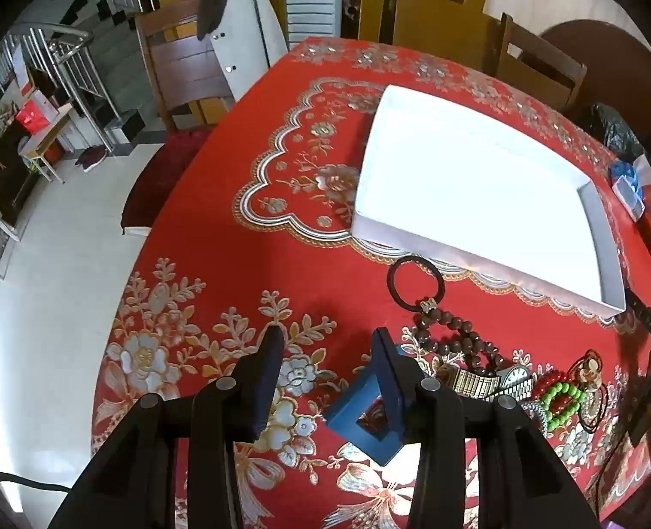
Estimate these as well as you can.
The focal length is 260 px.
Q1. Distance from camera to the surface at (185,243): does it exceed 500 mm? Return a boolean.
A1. false

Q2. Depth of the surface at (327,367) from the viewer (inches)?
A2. 7 in

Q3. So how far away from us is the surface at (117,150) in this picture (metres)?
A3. 1.39 m

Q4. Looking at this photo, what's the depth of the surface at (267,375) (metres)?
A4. 0.09 m

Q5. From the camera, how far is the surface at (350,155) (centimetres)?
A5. 25 cm

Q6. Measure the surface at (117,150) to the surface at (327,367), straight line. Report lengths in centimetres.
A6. 220 cm

